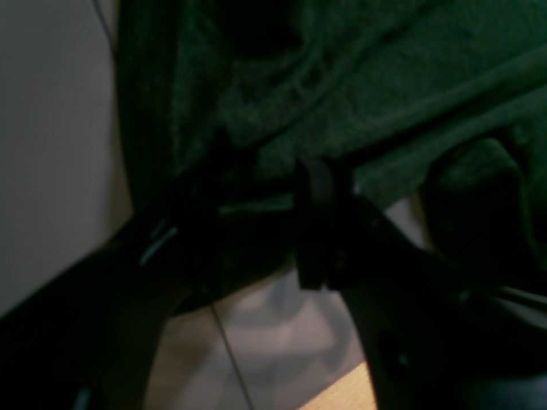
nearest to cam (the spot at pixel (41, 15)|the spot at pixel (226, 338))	spot at pixel (41, 15)
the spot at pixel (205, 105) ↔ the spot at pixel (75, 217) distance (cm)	6
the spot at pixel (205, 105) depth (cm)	11
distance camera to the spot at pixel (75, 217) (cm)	10
